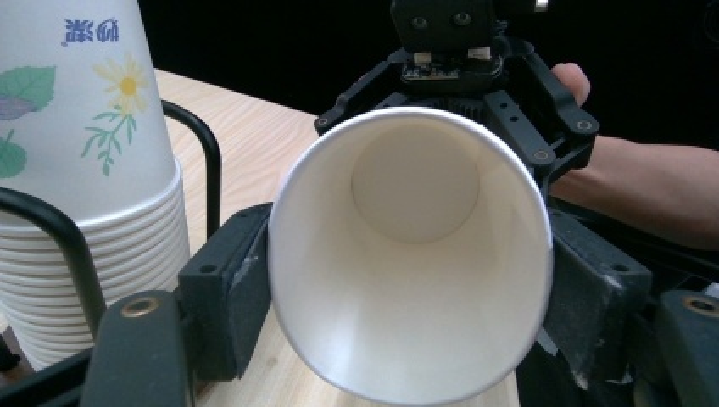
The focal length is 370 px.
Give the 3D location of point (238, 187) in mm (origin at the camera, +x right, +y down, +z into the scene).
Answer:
(-116, -15, 355)

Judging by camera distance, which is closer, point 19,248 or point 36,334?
point 19,248

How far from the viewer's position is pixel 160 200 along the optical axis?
13.9cm

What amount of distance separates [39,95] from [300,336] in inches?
3.79

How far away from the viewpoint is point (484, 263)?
100mm

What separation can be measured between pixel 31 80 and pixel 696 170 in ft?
1.390

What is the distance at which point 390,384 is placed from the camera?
90 millimetres

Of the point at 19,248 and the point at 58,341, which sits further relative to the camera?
the point at 58,341

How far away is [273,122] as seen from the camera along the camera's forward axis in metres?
0.512

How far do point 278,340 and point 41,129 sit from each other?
16.7 centimetres

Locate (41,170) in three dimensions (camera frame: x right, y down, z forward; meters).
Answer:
(-0.093, -0.010, 0.107)

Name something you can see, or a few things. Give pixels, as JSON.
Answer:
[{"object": "cup", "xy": [411, 255]}]

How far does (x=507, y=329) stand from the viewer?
84 mm

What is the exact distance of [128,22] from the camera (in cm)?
11.2

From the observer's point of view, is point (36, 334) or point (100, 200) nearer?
point (100, 200)

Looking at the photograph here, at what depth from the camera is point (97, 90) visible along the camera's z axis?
0.354 feet

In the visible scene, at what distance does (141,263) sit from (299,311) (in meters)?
0.085

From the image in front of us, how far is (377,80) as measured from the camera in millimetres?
194
